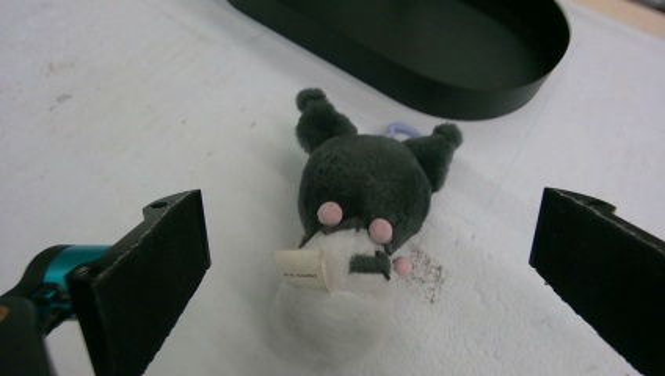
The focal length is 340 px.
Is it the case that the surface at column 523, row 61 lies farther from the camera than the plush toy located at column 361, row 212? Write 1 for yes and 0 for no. 1
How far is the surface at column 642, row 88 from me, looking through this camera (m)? I'd say 0.255 m.
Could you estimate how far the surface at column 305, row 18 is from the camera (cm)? Looks like 23.0 cm.
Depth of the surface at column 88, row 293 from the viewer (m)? The surface at column 88, row 293 sits about 0.054 m away.
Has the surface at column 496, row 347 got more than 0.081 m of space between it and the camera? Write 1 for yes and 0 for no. 1
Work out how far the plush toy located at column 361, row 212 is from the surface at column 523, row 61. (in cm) Around 20.9 cm.
